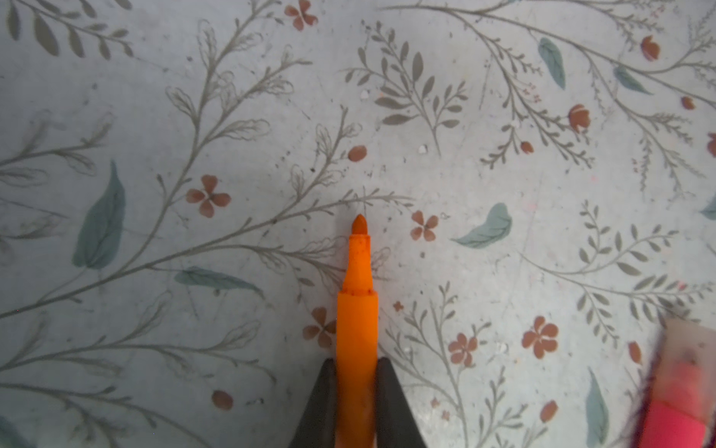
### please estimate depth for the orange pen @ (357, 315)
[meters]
0.086

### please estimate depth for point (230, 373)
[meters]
0.092

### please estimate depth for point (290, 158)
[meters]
0.099

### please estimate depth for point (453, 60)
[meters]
0.111

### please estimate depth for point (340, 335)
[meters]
0.087

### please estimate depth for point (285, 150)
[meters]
0.099

